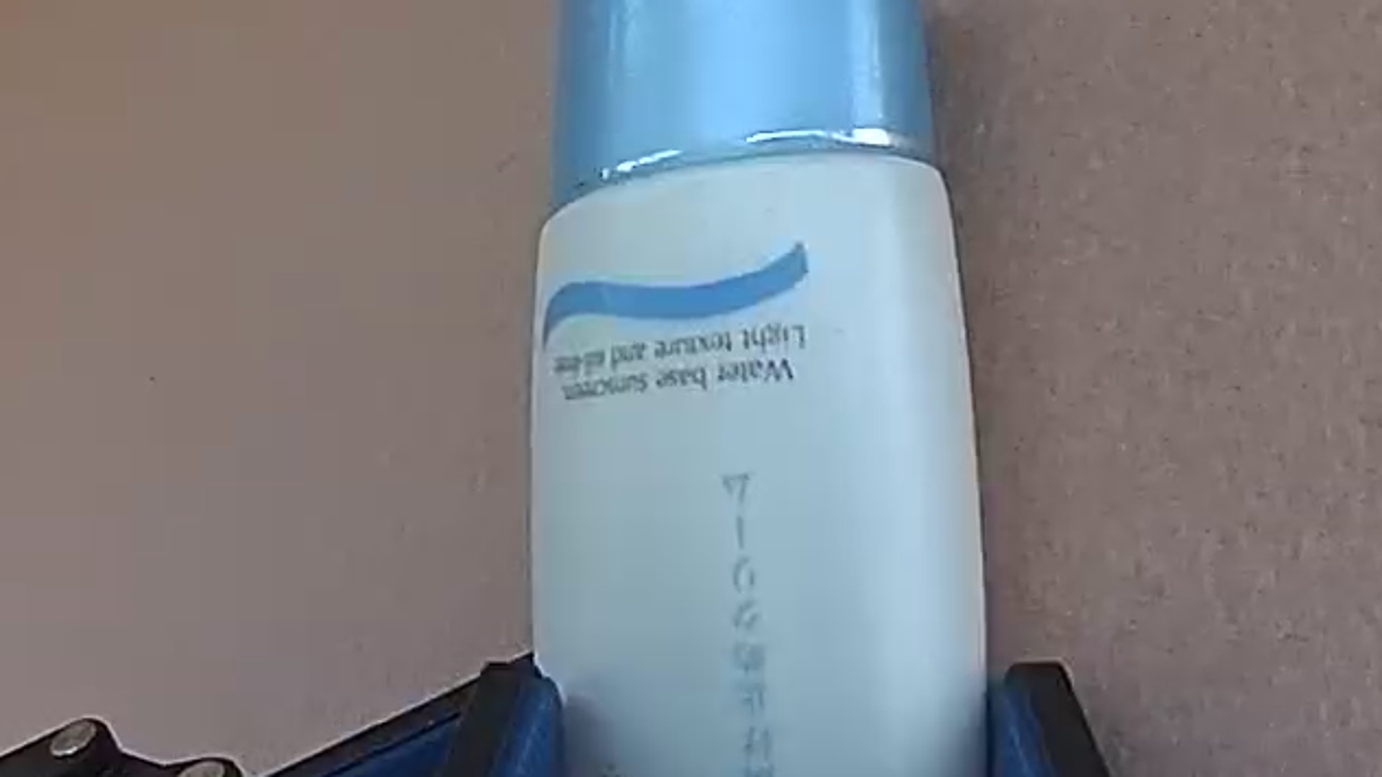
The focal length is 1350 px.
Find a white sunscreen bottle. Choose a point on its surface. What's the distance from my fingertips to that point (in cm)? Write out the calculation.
Where the fingertips would meet: at (777, 726), depth: about 12.9 cm
White sunscreen bottle: at (754, 431), depth: about 11.9 cm
Ahead = object depth - fingertip depth = 11.9 - 12.9 = -1.0 cm
Right of the fingertips: about -0.2 cm
Down from the fingertips: about -3.0 cm
Straight-line distance = sqrt(ahead^2 + right^2 + down^2) = sqrt((-1.0)^2 + (-0.2)^2 + (-3.0)^2) = 3.2 cm
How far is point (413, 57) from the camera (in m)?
0.203
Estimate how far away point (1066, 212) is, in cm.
13.7
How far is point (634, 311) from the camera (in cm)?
12.5
